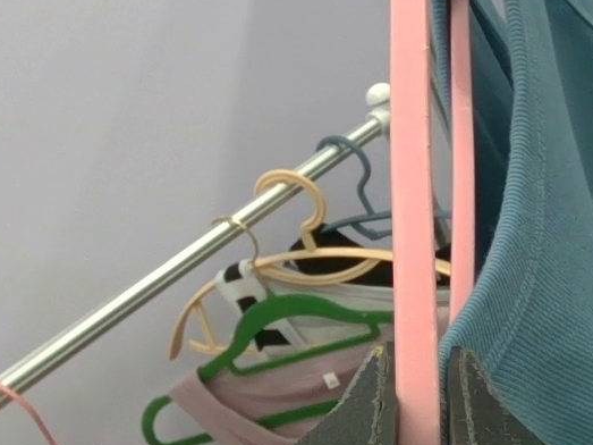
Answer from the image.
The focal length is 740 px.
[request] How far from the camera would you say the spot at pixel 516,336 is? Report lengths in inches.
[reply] Roughly 5.9 inches.
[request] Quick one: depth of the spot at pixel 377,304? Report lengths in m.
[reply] Maybe 0.662 meters.
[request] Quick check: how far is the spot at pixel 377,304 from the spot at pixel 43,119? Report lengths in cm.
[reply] approx 41.7 centimeters
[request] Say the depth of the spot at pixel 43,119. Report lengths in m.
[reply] The camera is 0.838 meters from the spot at pixel 43,119.
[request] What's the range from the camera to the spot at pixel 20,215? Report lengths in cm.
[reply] Estimated at 82.2 centimeters.
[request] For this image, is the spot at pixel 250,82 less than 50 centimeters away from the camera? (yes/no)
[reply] no
